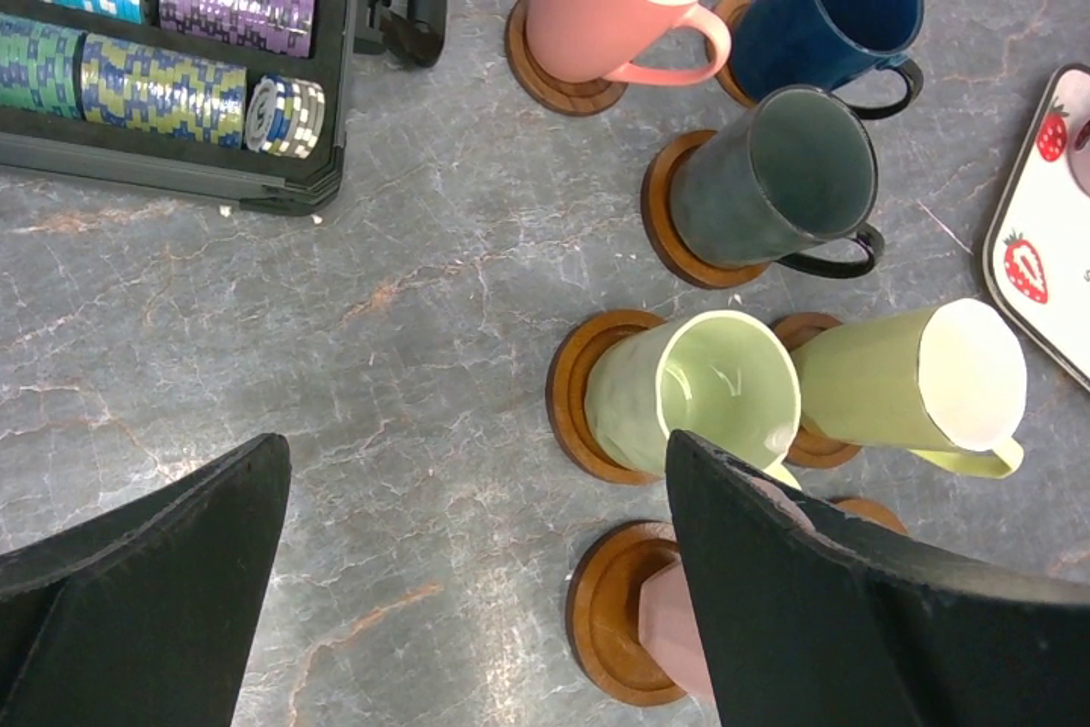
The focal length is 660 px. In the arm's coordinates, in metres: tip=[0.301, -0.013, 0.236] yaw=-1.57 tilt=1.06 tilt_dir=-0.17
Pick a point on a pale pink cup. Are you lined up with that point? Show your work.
Pale pink cup: at (586, 34)
Going straight down, the gripper lands at: (362, 458)
Offset right in the picture: about 0.112 m
Offset up in the picture: about 0.235 m
Picture right, in the arm's axes = (cos(yaw), sin(yaw)) = (cos(-1.57), sin(-1.57)) = (0.001, -1.000)
Picture up, in the arm's axes = (-sin(yaw), cos(yaw)) = (1.000, 0.001)
Move = offset right * picture right + offset up * picture up = 0.112 * (0.001, -1.000) + 0.235 * (1.000, 0.001) = (0.235, -0.112) m
Goal = tip + move = (0.301, -0.013) + (0.235, -0.112) = (0.536, -0.125) m
Distance to move = sqrt(0.235^2 + (-0.112)^2) = 0.260 m
Lined up (within 0.02 m)? 0.260 >= 0.02, so no
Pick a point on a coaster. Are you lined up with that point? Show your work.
Coaster: at (635, 552)
Going straight down, the gripper lands at: (362, 458)
Offset right in the picture: about 0.166 m
Offset up in the picture: about -0.058 m
Picture right, in the arm's axes = (cos(yaw), sin(yaw)) = (cos(-1.57), sin(-1.57)) = (0.001, -1.000)
Picture up, in the arm's axes = (-sin(yaw), cos(yaw)) = (1.000, 0.001)
Move = offset right * picture right + offset up * picture up = 0.166 * (0.001, -1.000) + (-0.058) * (1.000, 0.001) = (-0.058, -0.166) m
Goal = tip + move = (0.301, -0.013) + (-0.058, -0.166) = (0.243, -0.179) m
Distance to move = sqrt((-0.058)^2 + (-0.166)^2) = 0.176 m
Lined up (within 0.02 m)? 0.176 >= 0.02, so no
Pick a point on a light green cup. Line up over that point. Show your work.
Light green cup: at (912, 377)
Going straight down, the gripper lands at: (362, 458)
Offset right in the picture: about 0.269 m
Offset up in the picture: about 0.039 m
Picture right, in the arm's axes = (cos(yaw), sin(yaw)) = (cos(-1.57), sin(-1.57)) = (0.001, -1.000)
Picture up, in the arm's axes = (-sin(yaw), cos(yaw)) = (1.000, 0.001)
Move = offset right * picture right + offset up * picture up = 0.269 * (0.001, -1.000) + 0.039 * (1.000, 0.001) = (0.039, -0.269) m
Goal = tip + move = (0.301, -0.013) + (0.039, -0.269) = (0.340, -0.282) m
Distance to move = sqrt(0.039^2 + (-0.269)^2) = 0.272 m
Already lined up (within 0.02 m)? 0.272 >= 0.02, so no
